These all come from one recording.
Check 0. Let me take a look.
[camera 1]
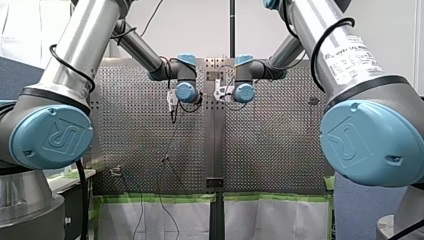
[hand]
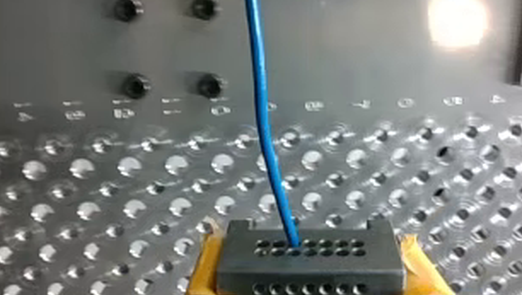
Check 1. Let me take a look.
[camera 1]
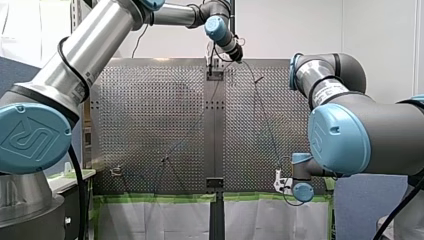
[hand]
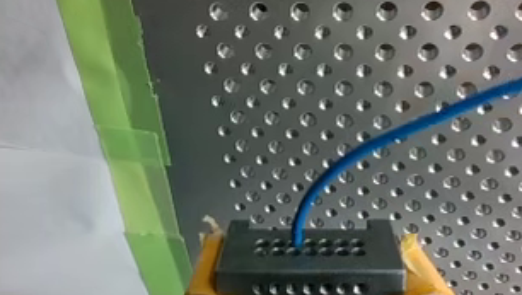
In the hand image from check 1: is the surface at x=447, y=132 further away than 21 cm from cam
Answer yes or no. Yes
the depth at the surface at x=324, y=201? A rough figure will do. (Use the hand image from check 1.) 32 cm
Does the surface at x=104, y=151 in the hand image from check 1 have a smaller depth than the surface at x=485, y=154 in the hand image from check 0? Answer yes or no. No
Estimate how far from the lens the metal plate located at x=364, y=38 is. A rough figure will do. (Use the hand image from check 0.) 21 cm
